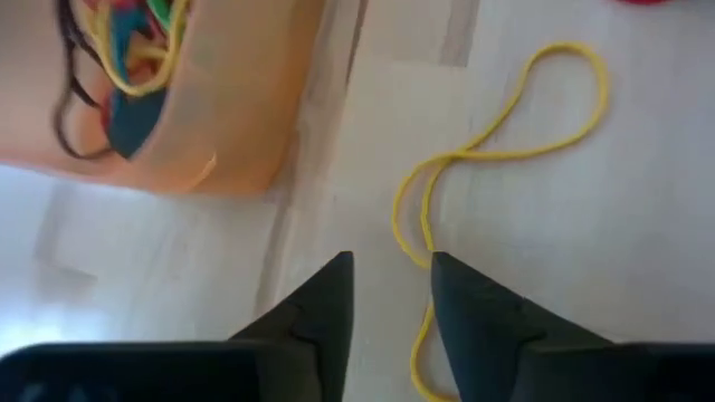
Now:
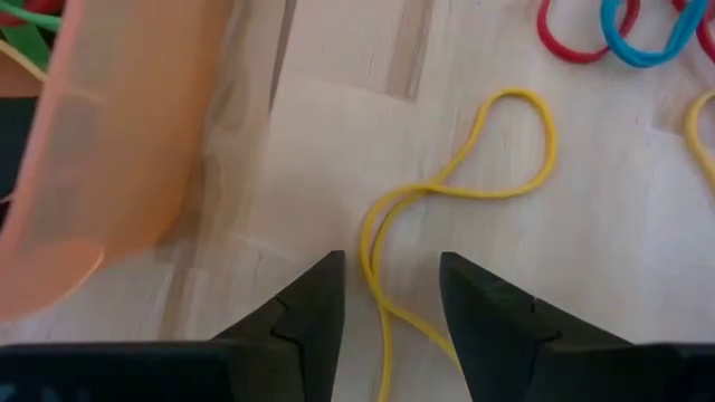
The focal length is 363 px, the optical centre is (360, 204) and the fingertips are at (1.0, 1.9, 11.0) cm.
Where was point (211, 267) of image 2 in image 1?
[302, 206]
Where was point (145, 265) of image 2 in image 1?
[257, 204]
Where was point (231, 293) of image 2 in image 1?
[316, 225]
